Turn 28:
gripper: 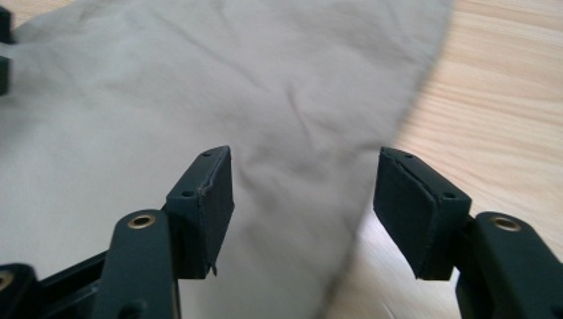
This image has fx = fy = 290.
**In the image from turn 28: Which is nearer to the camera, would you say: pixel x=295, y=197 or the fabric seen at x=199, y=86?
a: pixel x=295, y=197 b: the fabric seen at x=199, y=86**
a

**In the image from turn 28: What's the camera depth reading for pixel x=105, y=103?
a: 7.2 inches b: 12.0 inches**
a

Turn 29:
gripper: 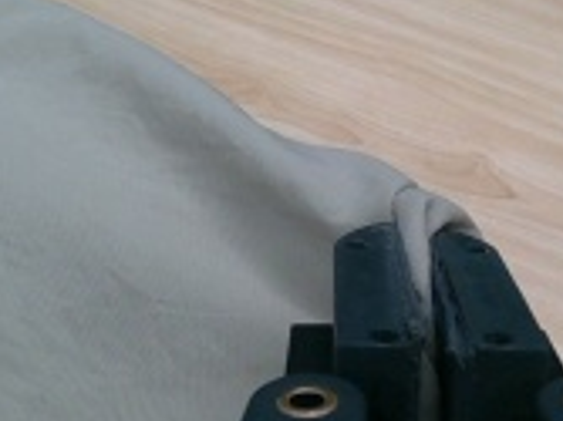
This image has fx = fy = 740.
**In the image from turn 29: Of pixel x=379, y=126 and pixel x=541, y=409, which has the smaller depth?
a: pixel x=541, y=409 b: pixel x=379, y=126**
a

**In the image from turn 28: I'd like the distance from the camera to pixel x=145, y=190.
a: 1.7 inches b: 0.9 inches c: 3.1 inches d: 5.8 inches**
d

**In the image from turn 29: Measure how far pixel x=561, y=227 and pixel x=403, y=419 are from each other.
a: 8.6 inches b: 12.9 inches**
a

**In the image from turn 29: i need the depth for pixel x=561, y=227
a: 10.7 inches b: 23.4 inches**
a

